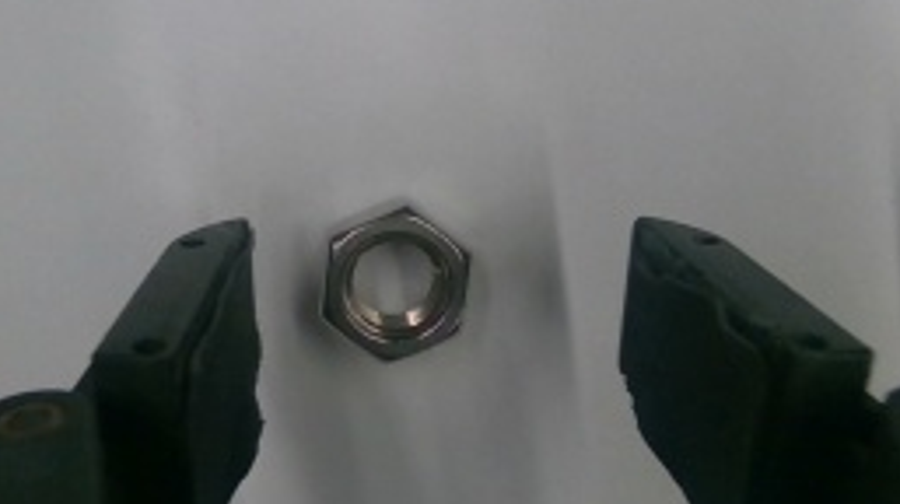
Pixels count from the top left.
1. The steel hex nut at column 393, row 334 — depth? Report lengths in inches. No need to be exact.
4
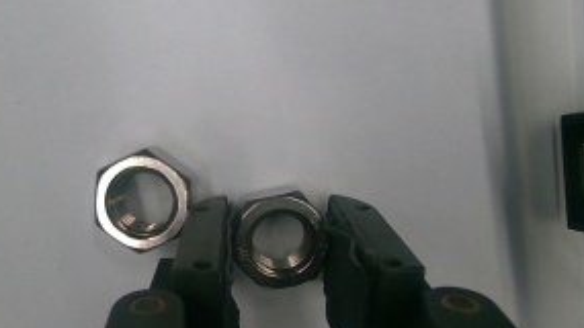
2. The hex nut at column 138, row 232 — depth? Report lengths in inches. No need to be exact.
4
